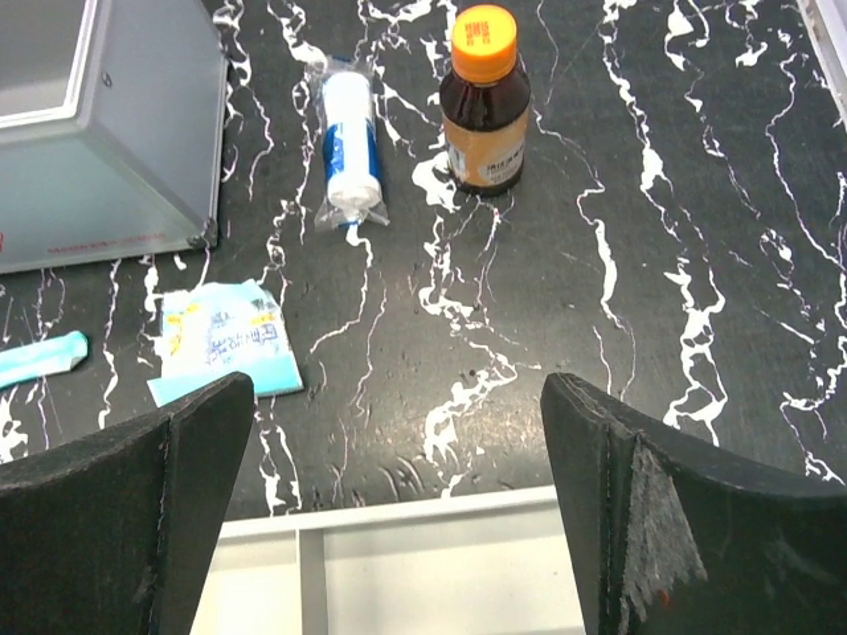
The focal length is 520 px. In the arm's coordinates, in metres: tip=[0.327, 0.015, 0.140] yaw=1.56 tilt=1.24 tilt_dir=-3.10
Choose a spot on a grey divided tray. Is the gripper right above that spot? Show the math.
Grey divided tray: pixel (437, 570)
Where the gripper would land: (441, 440)
Gap right in the image ≈ -0.002 m
Gap up in the image ≈ -0.061 m
Image right, in the arm's axes = (cos(yaw), sin(yaw)) = (cos(1.56), sin(1.56)) = (0.011, 1.000)
Image up, in the arm's axes = (-sin(yaw), cos(yaw)) = (-1.000, 0.011)
Move = gap right × image right + gap up × image up = -0.002 × (0.011, 1.000) + (-0.061) × (-1.000, 0.011) = (0.061, -0.003) m
Target = tip + move = (0.327, 0.015) + (0.061, -0.003) = (0.388, 0.012) m
Distance to move = √(0.061² + (-0.003)²) = 0.061 m
Lined up (within 0.02 m)? 0.061 ≥ 0.02, so no
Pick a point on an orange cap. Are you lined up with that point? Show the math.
Orange cap: pixel (485, 45)
Where the gripper would land: (441, 440)
Gap right in the image ≈ 0.032 m
Gap up in the image ≈ 0.150 m
Image right, in the arm's axes = (cos(yaw), sin(yaw)) = (cos(1.56), sin(1.56)) = (0.011, 1.000)
Image up, in the arm's axes = (-sin(yaw), cos(yaw)) = (-1.000, 0.011)
Move = gap right × image right + gap up × image up = 0.032 × (0.011, 1.000) + 0.150 × (-1.000, 0.011) = (-0.150, 0.034) m
Target = tip + move = (0.327, 0.015) + (-0.150, 0.034) = (0.177, 0.049) m
Distance to move = √((-0.150)² + 0.034²) = 0.154 m
Lined up (within 0.02 m)? 0.154 ≥ 0.02, so no
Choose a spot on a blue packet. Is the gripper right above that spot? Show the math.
Blue packet: pixel (222, 338)
Where the gripper would land: (441, 440)
Gap right in the image ≈ -0.117 m
Gap up in the image ≈ 0.057 m
Image right, in the arm's axes = (cos(yaw), sin(yaw)) = (cos(1.56), sin(1.56)) = (0.011, 1.000)
Image up, in the arm's axes = (-sin(yaw), cos(yaw)) = (-1.000, 0.011)
Move = gap right × image right + gap up × image up = -0.117 × (0.011, 1.000) + 0.057 × (-1.000, 0.011) = (-0.058, -0.116) m
Target = tip + move = (0.327, 0.015) + (-0.058, -0.116) = (0.269, -0.101) m
Distance to move = √((-0.058)² + (-0.116)²) = 0.130 m
Lined up (within 0.02 m)? 0.130 ≥ 0.02, so no
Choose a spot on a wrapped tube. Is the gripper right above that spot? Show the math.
Wrapped tube: pixel (354, 147)
Where the gripper would land: (441, 440)
Gap right in the image ≈ -0.042 m
Gap up in the image ≈ 0.159 m
Image right, in the arm's axes = (cos(yaw), sin(yaw)) = (cos(1.56), sin(1.56)) = (0.011, 1.000)
Image up, in the arm's axes = (-sin(yaw), cos(yaw)) = (-1.000, 0.011)
Move = gap right × image right + gap up × image up = -0.042 × (0.011, 1.000) + 0.159 × (-1.000, 0.011) = (-0.159, -0.040) m
Target = tip + move = (0.327, 0.015) + (-0.159, -0.040) = (0.168, -0.025) m
Distance to move = √((-0.159)² + (-0.040)²) = 0.164 m
Lined up (within 0.02 m)? 0.164 ≥ 0.02, so no
